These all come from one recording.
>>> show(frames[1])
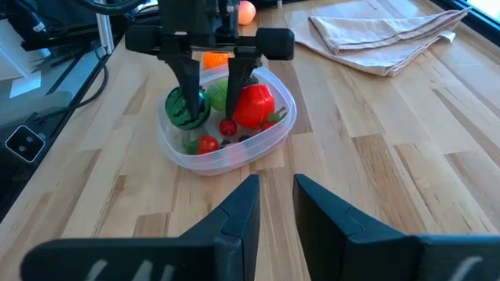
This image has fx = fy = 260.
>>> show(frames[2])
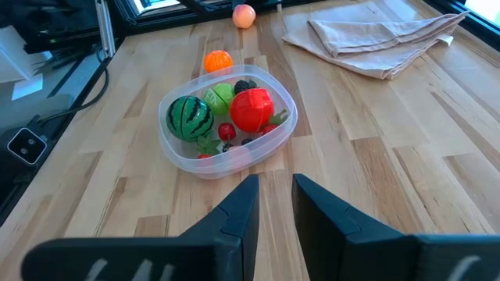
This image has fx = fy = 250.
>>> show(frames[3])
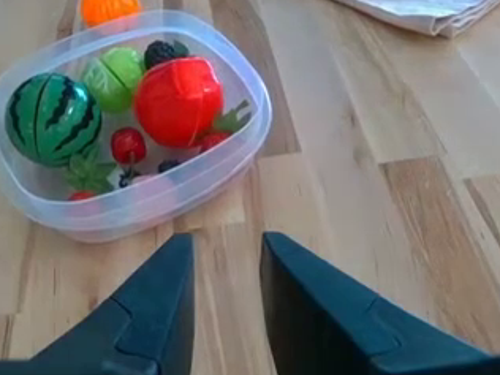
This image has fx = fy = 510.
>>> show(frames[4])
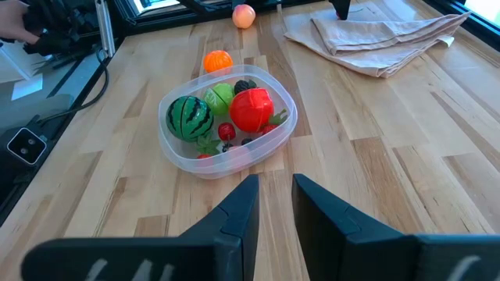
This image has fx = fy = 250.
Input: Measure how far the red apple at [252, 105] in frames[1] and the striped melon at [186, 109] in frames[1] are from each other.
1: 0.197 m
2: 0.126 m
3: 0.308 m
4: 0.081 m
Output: 4
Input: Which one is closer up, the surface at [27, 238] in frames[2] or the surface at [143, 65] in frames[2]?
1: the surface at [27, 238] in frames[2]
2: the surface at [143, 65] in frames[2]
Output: 1
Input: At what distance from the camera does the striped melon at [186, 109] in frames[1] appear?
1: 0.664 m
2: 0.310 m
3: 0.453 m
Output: 2
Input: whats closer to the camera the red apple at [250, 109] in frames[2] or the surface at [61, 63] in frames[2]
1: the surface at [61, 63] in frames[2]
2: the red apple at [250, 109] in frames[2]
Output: 2
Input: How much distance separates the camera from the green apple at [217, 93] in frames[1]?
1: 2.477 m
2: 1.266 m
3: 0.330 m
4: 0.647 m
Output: 3
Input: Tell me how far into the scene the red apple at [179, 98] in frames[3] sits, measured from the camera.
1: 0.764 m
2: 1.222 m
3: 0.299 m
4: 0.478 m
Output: 3
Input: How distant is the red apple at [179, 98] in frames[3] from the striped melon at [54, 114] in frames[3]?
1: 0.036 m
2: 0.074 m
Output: 2
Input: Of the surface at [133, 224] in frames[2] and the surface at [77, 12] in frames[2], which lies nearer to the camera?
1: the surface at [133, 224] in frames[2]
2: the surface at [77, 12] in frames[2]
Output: 1
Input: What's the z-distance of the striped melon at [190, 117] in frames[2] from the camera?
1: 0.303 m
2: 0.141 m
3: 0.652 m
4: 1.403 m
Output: 1
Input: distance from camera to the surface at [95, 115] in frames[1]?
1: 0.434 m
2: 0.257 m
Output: 1
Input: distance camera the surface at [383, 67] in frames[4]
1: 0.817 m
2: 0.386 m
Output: 2
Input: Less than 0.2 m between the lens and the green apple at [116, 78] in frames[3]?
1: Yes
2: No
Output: 2
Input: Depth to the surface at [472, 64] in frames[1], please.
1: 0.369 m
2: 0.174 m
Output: 1
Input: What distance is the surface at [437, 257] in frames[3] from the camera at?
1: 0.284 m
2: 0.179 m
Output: 1
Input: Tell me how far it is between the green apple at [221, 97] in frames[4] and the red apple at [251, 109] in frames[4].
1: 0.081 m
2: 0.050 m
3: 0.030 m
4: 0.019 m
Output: 2
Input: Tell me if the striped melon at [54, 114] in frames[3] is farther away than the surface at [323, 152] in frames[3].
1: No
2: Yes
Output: 1
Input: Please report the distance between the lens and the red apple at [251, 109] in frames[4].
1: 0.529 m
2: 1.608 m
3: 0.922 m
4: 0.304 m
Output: 4
